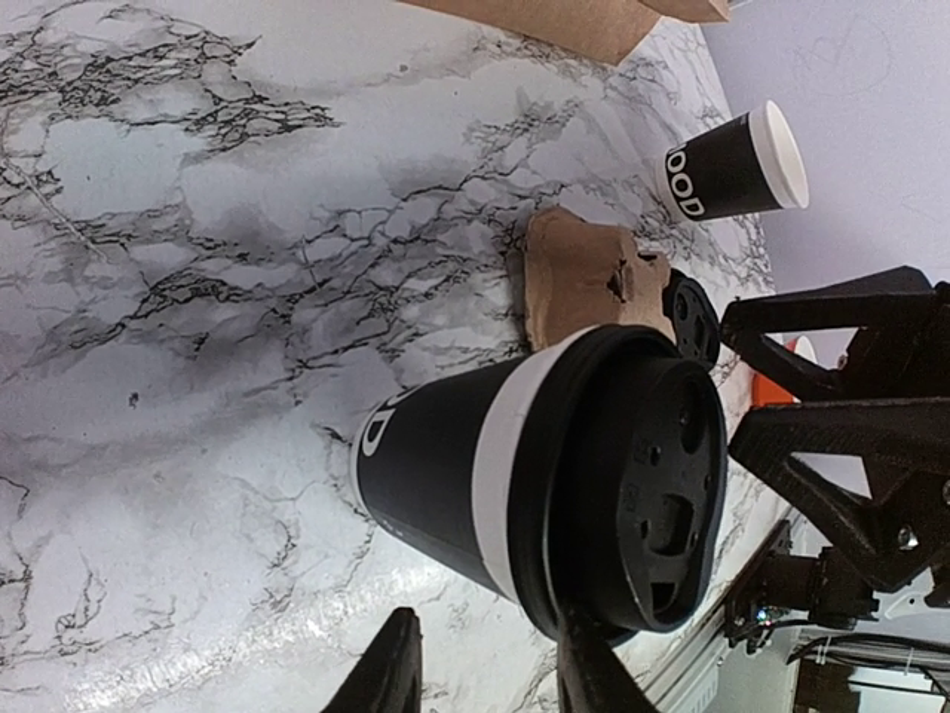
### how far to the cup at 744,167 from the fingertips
That's about 34.7 cm.

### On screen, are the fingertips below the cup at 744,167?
Yes.

